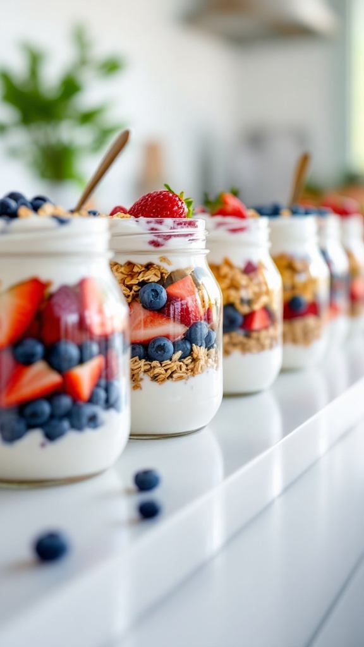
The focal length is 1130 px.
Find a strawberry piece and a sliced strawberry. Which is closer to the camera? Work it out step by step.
Strawberry piece: at (162, 205), depth ≈ 61.4 cm
Sliced strawberry: at (95, 309), depth ≈ 52.8 cm
Compare the depths: 52.8 < 61.4
Answer: sliced strawberry
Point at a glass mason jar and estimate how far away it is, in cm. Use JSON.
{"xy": [169, 324], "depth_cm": 59.3}
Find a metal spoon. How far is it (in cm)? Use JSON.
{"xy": [105, 165], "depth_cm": 62.2}
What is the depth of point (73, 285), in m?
0.53
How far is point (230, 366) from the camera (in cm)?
70.5
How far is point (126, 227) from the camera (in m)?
0.60
